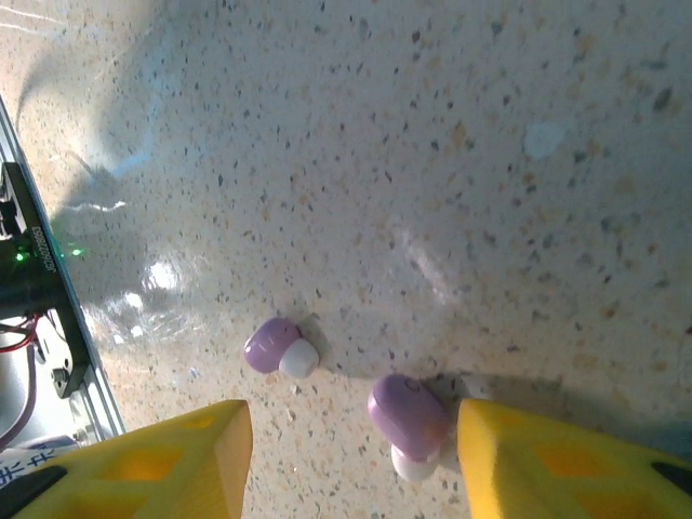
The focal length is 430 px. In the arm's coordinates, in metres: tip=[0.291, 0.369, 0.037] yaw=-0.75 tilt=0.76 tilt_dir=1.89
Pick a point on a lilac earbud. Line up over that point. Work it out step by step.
Lilac earbud: pixel (404, 410)
Where the gripper would land: (397, 395)
Error right in the image ≈ 0.003 m
Error up in the image ≈ -0.003 m
Image right, in the arm's axes = (cos(yaw), sin(yaw)) = (cos(-0.75), sin(-0.75)) = (0.732, -0.682)
Image up, in the arm's axes = (-sin(yaw), cos(yaw)) = (0.682, 0.732)
Move = error right * image right + error up * image up = 0.003 * (0.732, -0.682) + (-0.003) * (0.682, 0.732) = (0.000, -0.004) m
New position = tip + move = (0.291, 0.369) + (0.000, -0.004) = (0.291, 0.365) m
Length of the move = sqrt(0.000^2 + (-0.004)^2) = 0.004 m
Lined up to begin with (within 0.02 m)? 0.004 < 0.02, so yes
